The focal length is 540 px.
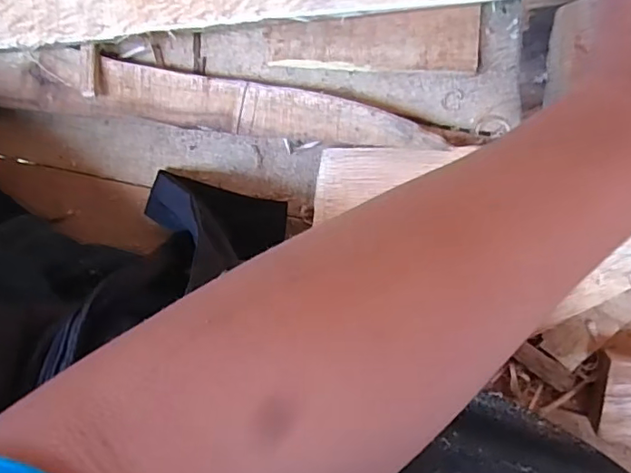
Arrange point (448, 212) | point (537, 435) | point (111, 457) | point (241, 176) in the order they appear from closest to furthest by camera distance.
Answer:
point (111, 457)
point (448, 212)
point (537, 435)
point (241, 176)

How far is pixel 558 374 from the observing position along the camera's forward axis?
32.0 centimetres

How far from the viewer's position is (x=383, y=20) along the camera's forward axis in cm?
31.6

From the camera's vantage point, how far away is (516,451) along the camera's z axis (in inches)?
7.78

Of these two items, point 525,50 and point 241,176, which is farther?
point 241,176

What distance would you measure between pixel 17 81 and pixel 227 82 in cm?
13.6

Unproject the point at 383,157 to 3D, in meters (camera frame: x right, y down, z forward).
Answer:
(0.040, -0.047, 0.318)

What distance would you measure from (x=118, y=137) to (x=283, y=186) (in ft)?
0.376

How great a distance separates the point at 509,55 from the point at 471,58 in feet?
0.083

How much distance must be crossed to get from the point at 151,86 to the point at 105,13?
0.154 feet

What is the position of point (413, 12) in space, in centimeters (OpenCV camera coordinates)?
(5.7, -13.1, 31.4)

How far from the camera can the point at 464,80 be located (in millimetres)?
321

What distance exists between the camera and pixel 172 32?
31.2cm

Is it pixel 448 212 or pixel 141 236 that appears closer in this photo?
pixel 448 212

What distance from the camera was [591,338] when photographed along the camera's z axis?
12.50 inches

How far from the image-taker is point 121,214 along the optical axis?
36.0 cm

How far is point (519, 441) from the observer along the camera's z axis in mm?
204

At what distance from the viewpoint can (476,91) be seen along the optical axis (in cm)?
32.1

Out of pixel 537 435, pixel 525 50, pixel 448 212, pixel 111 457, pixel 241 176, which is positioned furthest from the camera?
pixel 241 176

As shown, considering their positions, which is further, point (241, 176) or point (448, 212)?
point (241, 176)

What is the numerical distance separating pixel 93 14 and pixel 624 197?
0.958 feet

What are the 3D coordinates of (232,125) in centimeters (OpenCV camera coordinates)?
(-4.9, -6.6, 31.9)

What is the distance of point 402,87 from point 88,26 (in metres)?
0.187
